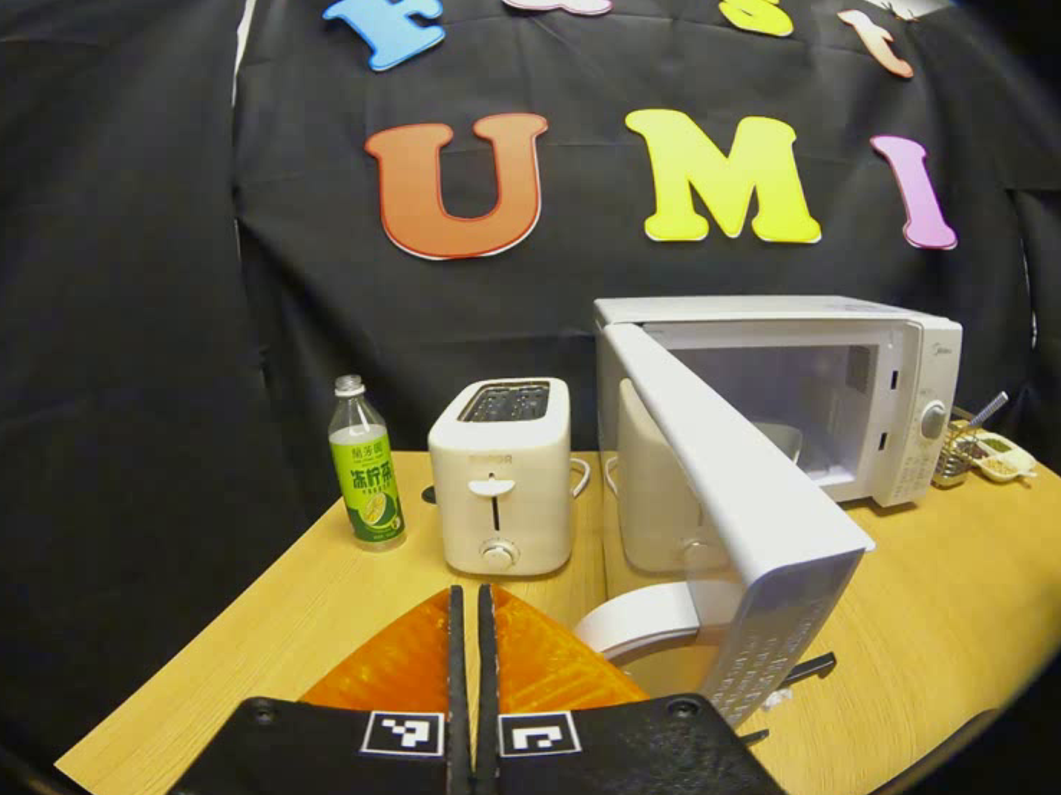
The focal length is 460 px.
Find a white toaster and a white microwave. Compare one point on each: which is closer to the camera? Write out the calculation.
White toaster: at (498, 443), depth ≈ 35.5 cm
White microwave: at (759, 472), depth ≈ 12.0 cm
Depths: 12.0 < 35.5
Closer to the camera: white microwave
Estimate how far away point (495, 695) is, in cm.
7.8
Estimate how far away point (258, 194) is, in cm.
64.6
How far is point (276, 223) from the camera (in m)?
0.663
